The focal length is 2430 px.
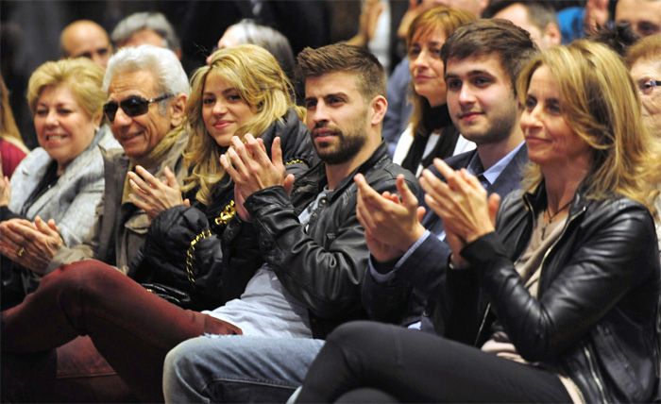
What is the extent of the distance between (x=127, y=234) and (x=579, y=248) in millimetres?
4493

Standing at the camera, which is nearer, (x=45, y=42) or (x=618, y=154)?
(x=618, y=154)

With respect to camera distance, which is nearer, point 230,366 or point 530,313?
point 530,313

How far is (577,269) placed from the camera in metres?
6.98

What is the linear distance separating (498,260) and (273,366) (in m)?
1.50

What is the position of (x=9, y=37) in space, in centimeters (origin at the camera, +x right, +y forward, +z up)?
(-286, 2167, 147)

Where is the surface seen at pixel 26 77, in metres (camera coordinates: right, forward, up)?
(-2.61, 20.95, 1.07)

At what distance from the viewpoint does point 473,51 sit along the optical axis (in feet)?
30.0

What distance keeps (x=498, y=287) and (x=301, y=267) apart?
168cm

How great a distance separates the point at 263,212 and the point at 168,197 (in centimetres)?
169

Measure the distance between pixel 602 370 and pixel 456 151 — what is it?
13.6 feet

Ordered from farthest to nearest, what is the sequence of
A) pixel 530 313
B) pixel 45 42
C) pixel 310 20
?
pixel 45 42 > pixel 310 20 > pixel 530 313

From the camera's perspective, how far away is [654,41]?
9.43m

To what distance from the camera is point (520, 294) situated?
272 inches

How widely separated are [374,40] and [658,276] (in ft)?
37.9

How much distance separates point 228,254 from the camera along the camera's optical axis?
9.52 m

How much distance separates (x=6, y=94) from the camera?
49.8ft

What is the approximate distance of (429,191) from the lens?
713 cm

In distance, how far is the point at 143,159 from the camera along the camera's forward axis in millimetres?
11602

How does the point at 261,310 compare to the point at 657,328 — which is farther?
the point at 261,310

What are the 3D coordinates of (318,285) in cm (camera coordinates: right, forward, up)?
(-4, 842, -29)

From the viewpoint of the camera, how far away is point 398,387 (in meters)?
6.98

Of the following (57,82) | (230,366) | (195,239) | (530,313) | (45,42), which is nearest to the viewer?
(530,313)
